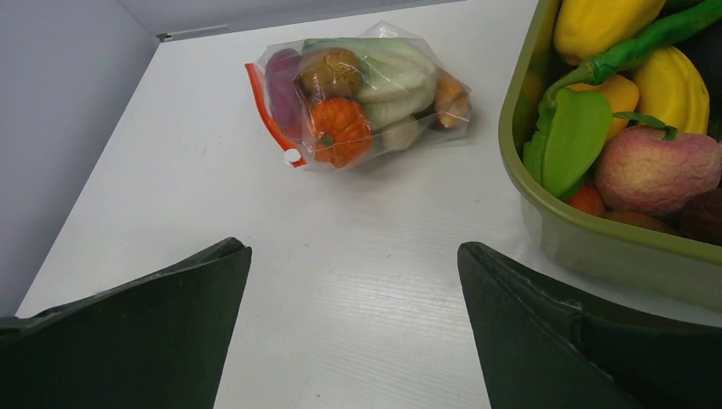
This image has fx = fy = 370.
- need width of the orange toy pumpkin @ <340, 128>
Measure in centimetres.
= 6.1
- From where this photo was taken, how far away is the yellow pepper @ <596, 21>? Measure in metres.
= 0.278
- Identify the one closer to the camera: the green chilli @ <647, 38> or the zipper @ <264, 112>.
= green chilli
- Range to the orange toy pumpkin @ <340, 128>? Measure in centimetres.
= 38.5
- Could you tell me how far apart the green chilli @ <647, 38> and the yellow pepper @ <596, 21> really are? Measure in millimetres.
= 45
